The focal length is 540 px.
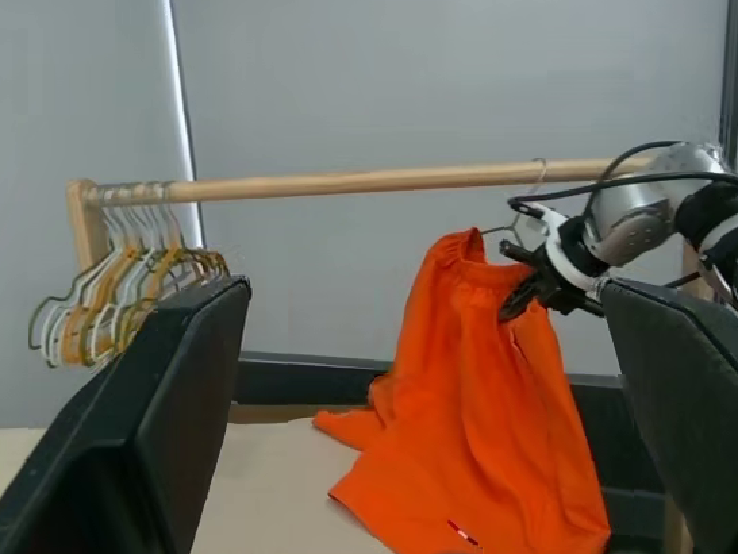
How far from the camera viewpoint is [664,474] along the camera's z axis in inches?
3.41

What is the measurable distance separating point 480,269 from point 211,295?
0.534m

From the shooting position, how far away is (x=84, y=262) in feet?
2.279

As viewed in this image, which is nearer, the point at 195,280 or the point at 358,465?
the point at 358,465

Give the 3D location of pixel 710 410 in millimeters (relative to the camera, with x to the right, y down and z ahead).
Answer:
(47, 19, 73)

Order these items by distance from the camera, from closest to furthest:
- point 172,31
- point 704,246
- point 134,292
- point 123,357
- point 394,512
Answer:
point 123,357 < point 704,246 < point 394,512 < point 134,292 < point 172,31

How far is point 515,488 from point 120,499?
0.498m

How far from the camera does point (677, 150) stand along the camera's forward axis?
0.421m

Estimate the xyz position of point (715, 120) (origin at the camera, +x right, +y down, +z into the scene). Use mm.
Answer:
(780, -352, 1173)

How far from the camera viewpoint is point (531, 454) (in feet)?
1.724

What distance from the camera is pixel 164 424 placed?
0.068 m

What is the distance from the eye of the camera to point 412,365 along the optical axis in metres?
0.648

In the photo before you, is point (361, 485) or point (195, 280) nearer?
point (361, 485)

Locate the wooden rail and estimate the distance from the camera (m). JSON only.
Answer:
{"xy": [346, 185], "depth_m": 0.661}

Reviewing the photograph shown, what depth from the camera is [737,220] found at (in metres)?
0.352

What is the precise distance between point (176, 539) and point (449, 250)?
1.922ft

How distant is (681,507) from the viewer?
81mm

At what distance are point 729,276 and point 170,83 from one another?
140.9cm
